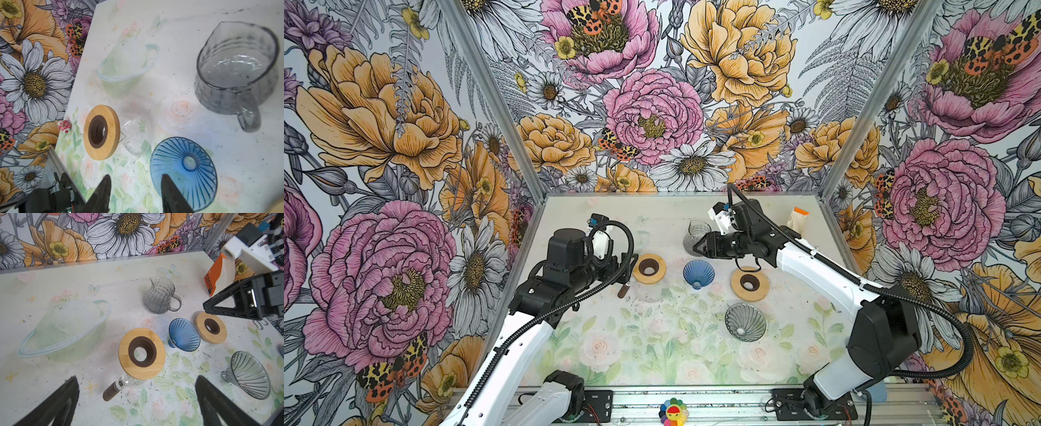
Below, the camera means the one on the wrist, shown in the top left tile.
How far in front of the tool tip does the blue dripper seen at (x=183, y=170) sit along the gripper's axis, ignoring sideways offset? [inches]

About 4.1in along the axis.

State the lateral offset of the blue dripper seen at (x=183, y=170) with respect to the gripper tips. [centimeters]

It comes to 9.7cm to the right.

